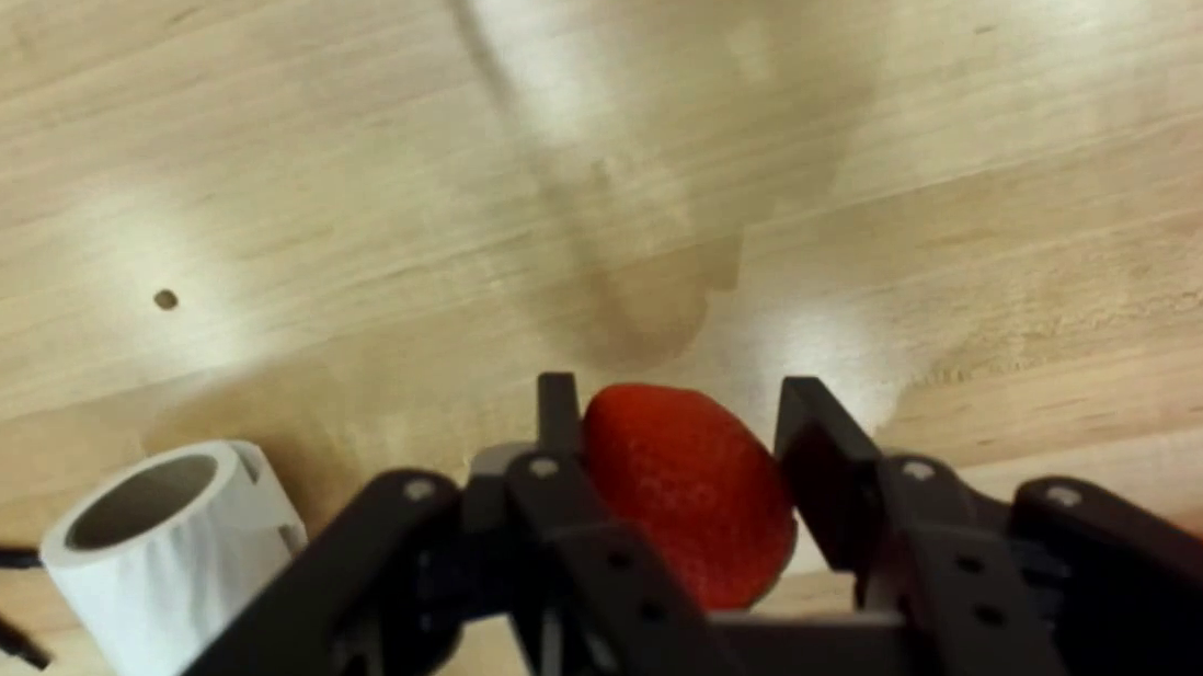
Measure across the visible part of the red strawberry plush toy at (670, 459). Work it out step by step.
Actual span ≈ 4.8 cm
Edge pixels: (604, 389), (779, 574)
Span in the image = √((779 - 604)² + (574 - 389)²) = 255 px
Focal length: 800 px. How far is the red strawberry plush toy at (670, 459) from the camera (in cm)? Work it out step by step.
Distance = focal length · actual span / span in the image = 800 · 4.8 / 255 = 15.1 cm
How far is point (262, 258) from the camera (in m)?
0.211
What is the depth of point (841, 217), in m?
0.190
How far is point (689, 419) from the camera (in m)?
0.157
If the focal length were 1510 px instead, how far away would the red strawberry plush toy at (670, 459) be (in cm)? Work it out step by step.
Distance = focal length · actual span / span in the image = 1510 · 4.8 / 255 = 28.4 cm
